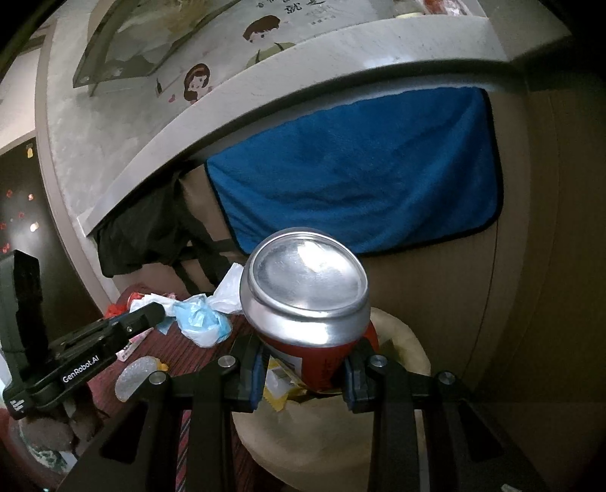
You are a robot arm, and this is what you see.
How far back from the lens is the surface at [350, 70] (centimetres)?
16.1

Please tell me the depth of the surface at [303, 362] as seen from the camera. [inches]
3.1

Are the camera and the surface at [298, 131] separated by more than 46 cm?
no

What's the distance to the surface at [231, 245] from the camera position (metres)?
0.367

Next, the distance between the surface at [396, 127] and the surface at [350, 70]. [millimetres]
71

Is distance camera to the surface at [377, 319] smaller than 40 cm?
yes

